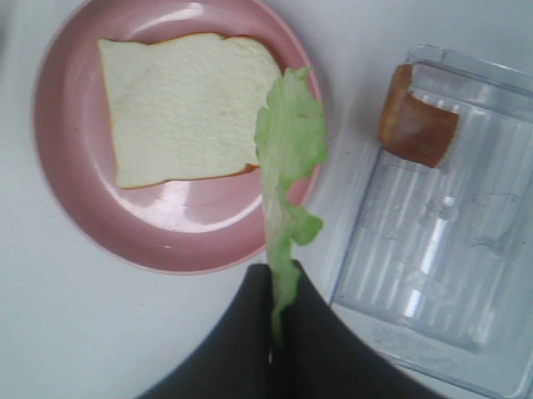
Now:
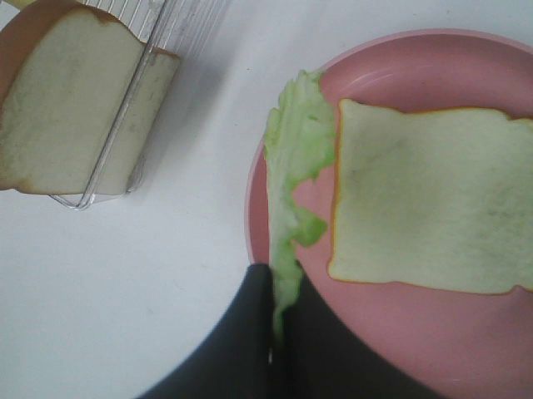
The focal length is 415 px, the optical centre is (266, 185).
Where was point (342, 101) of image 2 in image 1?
[99, 41]
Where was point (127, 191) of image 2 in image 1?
out of view
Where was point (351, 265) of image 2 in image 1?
[132, 174]
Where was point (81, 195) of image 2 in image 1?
out of view
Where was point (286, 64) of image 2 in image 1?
[58, 15]
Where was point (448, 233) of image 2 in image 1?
[196, 135]
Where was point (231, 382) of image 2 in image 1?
on the gripper
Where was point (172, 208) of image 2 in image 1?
out of view
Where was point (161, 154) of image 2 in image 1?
out of view
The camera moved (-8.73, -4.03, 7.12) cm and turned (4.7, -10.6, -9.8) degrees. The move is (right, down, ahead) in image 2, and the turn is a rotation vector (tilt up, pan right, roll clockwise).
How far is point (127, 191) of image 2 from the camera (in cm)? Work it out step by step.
Match in image 1: out of view, so can't triangulate
Depth by eye ≈ 30.5 cm
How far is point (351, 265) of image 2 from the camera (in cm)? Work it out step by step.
Match in image 1: (132, 174)
Lens distortion: small
Corrected for the turn = (132, 174) rotated by (-4.7, 10.6, 9.8) degrees = (213, 192)
Parallax in x = 213 - 351 = -138 px
Pixels from centre = 213 - 266 = -53 px
Depth = (focal length * move right - pixels from centre * move ahead) / parallax = (415 * (-8.73) - (-53) * 7.12) / (-138) = (-3622.95 - (-377.36)) / (-138) = -3245.59 / (-138) = 23.5 cm
